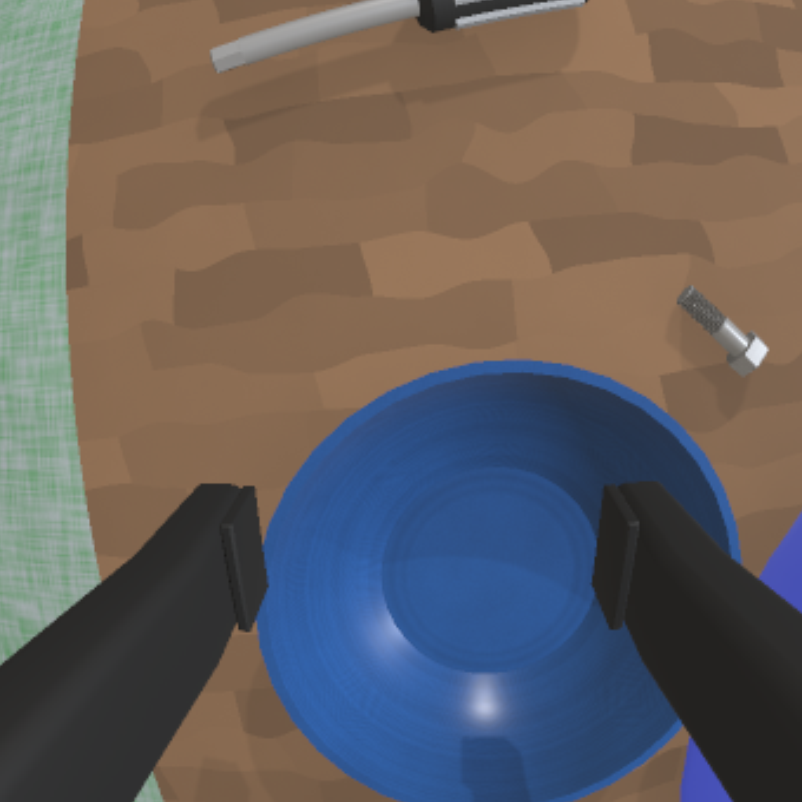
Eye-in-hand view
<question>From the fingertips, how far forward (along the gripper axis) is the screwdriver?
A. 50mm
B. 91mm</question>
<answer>B</answer>
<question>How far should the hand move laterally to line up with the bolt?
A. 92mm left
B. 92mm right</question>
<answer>B</answer>
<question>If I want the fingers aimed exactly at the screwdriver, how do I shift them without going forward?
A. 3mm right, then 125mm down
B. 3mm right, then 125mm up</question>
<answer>B</answer>
